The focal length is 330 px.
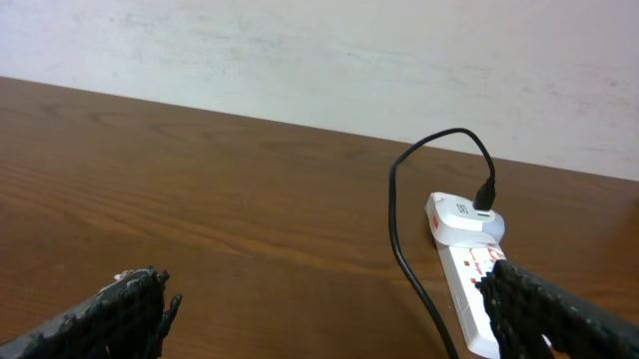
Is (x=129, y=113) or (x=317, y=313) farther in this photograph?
(x=129, y=113)

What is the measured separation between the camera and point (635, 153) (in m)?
0.576

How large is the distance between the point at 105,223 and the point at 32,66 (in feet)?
1.653

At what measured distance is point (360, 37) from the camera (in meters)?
0.538

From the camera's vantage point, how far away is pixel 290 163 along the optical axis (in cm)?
49.4

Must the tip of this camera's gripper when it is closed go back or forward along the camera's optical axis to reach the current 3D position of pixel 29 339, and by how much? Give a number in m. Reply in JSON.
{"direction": "back", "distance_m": 0.033}

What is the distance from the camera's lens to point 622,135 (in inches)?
22.19

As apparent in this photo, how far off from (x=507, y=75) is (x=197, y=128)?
1.766ft

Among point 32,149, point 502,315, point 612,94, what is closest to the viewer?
point 502,315

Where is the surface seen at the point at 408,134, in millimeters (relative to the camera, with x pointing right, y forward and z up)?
(175, 614, 83)

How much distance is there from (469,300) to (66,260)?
14.42 inches

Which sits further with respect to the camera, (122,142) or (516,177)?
(516,177)

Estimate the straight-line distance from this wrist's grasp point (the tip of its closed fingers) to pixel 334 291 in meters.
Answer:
0.215

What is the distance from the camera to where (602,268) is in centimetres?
37.2

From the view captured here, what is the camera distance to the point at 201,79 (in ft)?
1.968

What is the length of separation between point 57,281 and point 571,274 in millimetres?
514

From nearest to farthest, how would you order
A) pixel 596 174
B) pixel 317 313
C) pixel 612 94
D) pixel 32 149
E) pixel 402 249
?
pixel 317 313 < pixel 402 249 < pixel 32 149 < pixel 612 94 < pixel 596 174

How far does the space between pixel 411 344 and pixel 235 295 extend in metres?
0.154

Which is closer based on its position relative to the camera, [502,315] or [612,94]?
[502,315]

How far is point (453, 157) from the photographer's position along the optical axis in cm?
57.9

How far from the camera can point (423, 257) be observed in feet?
1.145

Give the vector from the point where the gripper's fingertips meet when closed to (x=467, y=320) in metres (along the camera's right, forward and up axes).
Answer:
(0.129, 0.180, -0.087)

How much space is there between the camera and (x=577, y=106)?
0.550 metres

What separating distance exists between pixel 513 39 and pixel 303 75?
347mm

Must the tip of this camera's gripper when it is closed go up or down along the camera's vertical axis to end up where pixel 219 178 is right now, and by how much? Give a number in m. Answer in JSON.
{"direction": "up", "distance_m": 0.035}

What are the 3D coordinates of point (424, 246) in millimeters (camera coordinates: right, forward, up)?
(122, 364, -77)

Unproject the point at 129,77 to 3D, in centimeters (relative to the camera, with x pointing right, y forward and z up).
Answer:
(-35.6, 61.1, 19.2)
